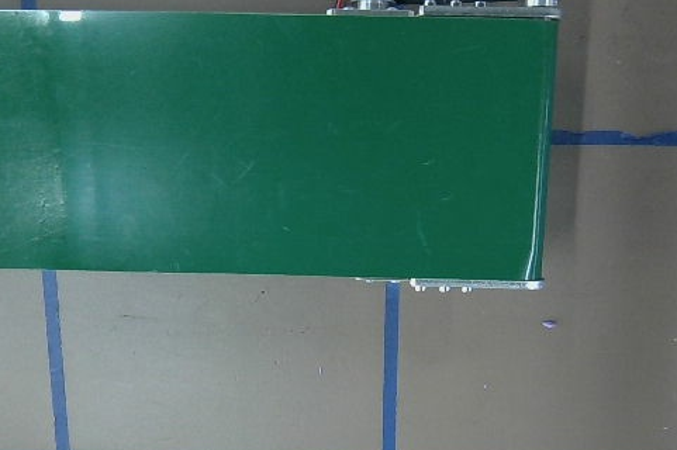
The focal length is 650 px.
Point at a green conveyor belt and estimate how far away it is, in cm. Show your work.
Position in the image: (231, 141)
Edge pixels: (239, 14), (239, 272)
Apparent span = 272 - 14 = 258 px
Physical span: about 14.7 cm
Depth = focal length * physical span / apparent span = 650 * 14.7 / 258 = 37.0 cm
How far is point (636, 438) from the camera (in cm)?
48.8
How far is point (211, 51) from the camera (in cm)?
36.8
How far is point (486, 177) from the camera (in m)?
0.379
